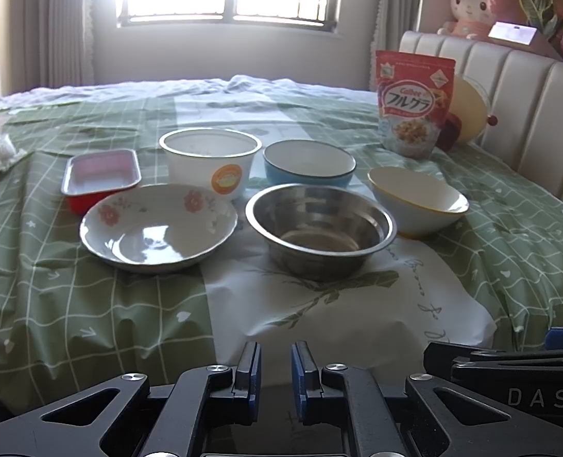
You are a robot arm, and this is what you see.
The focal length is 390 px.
Q1. Estimate how far from the lens the spot at [46, 98] is.
[A] 236.0cm [B] 126.1cm
A1. B

Q2. Compute the depth of the spot at [108, 146] in camera coordinates.
[A] 39.0cm [B] 20.6cm [C] 10.9cm [D] 73.7cm
A2. D

Q3. The spot at [226, 349]: less than 20cm from camera?
[A] No [B] Yes
A3. A

Q4. Say which is more distant from the camera: the spot at [290, 98] or the spot at [103, 127].
[A] the spot at [290, 98] [B] the spot at [103, 127]
A4. A

Q5. Find the distance between the spot at [109, 423] and the camera.
[A] 4.1cm [B] 6.5cm
A5. B

